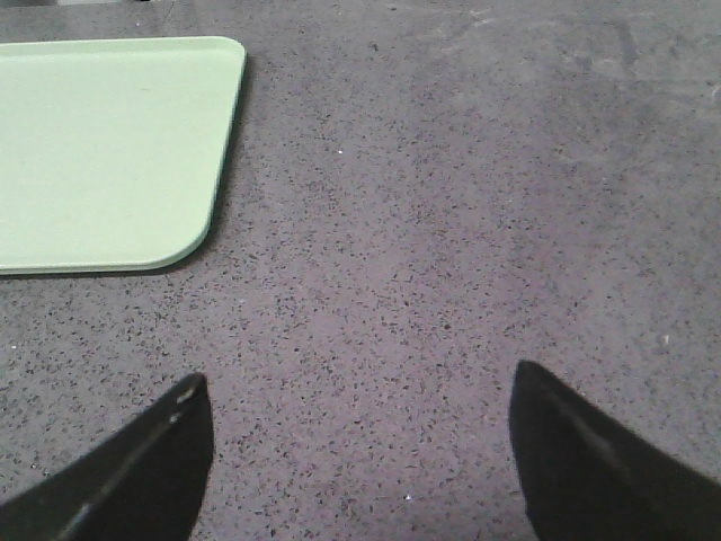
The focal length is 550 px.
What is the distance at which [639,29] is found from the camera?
50.6cm

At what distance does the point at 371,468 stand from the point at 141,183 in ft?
0.822

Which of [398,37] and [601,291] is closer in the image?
[601,291]

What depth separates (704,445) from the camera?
0.255 meters

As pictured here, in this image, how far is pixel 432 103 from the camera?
44.2 cm

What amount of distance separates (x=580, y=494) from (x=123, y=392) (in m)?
0.252

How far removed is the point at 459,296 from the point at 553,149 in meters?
0.154

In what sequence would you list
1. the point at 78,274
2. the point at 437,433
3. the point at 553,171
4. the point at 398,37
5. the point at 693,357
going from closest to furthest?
1. the point at 437,433
2. the point at 693,357
3. the point at 78,274
4. the point at 553,171
5. the point at 398,37

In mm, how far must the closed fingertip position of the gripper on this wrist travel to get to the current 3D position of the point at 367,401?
164

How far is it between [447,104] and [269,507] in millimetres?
322

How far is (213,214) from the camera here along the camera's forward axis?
0.366 m

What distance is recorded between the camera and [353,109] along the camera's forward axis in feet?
1.444

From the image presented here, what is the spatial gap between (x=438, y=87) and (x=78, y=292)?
309 millimetres

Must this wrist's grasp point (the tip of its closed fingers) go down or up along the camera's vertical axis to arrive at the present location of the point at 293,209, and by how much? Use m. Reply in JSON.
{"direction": "up", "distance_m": 0.064}

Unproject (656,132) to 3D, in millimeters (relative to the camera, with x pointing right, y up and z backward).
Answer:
(218, 91, -407)

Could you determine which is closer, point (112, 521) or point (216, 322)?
point (112, 521)

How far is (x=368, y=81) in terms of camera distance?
0.467 metres

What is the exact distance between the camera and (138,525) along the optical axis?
79 mm

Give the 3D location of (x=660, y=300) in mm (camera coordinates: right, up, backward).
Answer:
(168, -24, -309)

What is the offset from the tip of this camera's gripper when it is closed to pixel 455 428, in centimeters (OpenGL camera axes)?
(4.4, -5.0, -14.9)

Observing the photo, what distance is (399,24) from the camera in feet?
1.742

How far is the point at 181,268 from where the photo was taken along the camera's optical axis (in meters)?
0.336

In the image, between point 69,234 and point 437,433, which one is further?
point 69,234

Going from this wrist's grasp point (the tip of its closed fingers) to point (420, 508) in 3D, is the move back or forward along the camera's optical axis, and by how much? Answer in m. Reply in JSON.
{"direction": "forward", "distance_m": 0.126}

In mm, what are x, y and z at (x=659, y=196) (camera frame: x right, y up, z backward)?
(196, 39, -363)

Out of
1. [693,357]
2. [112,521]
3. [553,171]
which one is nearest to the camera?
[112,521]

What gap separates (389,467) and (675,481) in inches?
7.72
